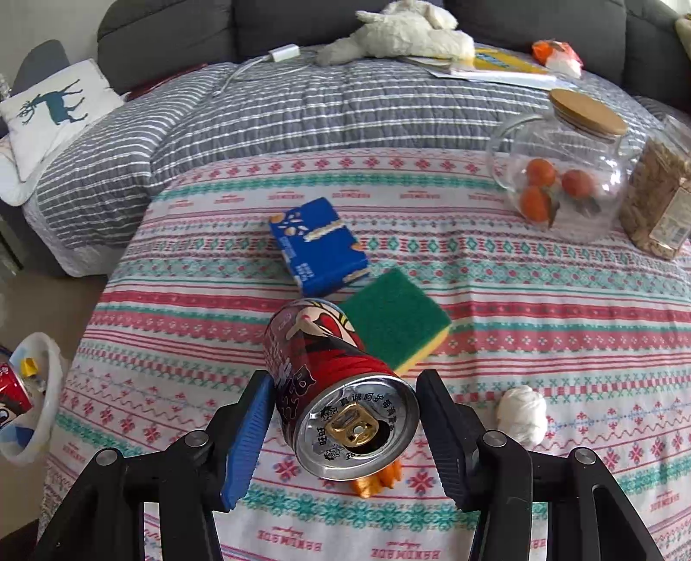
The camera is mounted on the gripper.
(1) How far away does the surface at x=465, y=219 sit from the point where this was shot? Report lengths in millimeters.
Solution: Its depth is about 288 millimeters.
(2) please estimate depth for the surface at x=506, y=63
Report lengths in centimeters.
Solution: Its depth is about 46.2 centimeters.
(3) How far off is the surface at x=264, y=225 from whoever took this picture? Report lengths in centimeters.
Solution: Around 31.3 centimeters.
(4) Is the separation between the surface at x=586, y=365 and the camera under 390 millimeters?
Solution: Yes.
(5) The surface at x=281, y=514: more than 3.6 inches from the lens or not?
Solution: Yes.
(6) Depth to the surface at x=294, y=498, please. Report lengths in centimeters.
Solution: I'd say 16.7 centimeters.
